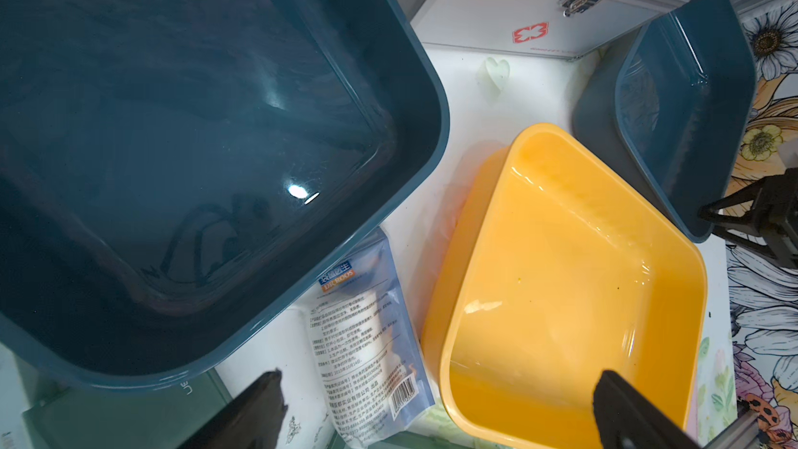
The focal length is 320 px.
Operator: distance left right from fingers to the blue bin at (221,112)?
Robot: It comes to 15.7cm to the left.
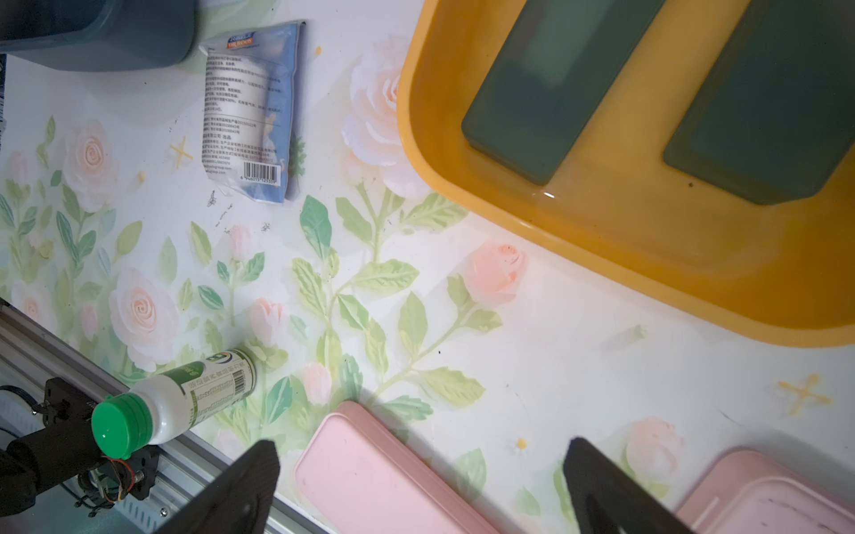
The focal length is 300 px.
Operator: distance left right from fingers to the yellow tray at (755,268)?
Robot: It comes to 20.1cm to the right.
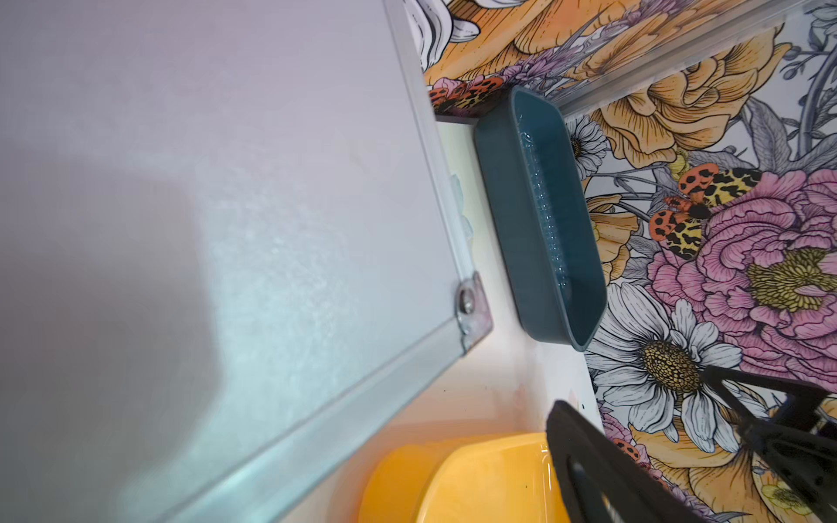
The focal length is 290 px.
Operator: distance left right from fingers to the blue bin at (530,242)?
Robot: It comes to 15.9cm to the right.
